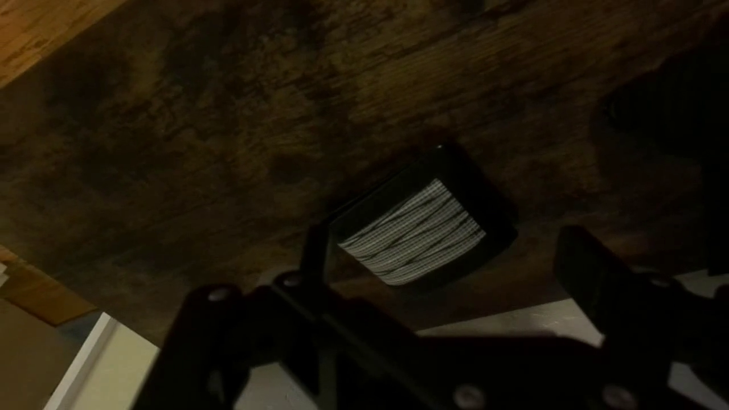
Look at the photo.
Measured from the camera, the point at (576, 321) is 371 millimeters away.
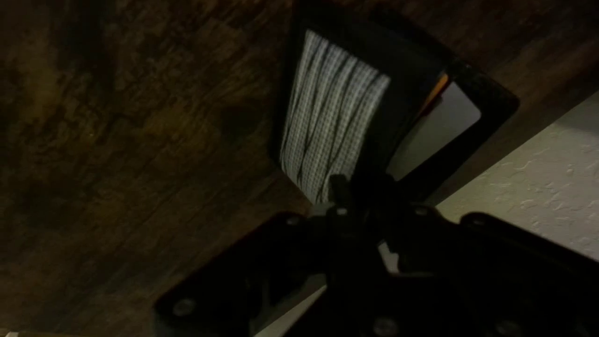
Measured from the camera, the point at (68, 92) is 178 millimeters away.
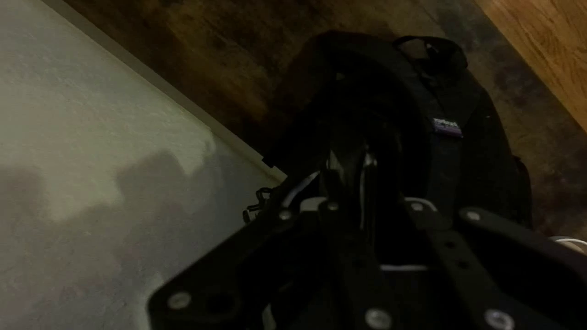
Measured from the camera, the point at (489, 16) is 448 millimeters away.
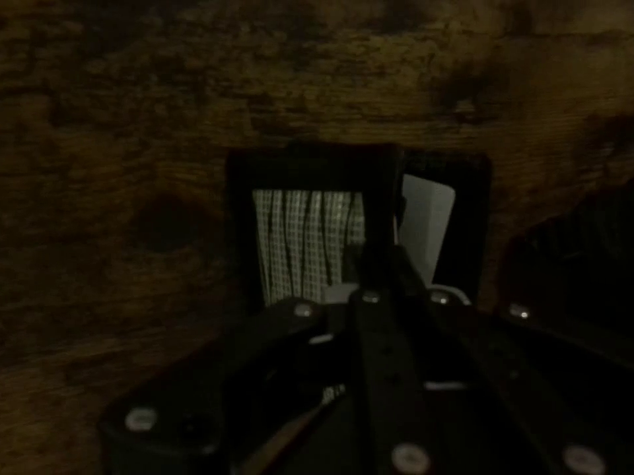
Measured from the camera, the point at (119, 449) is 76 millimeters away.
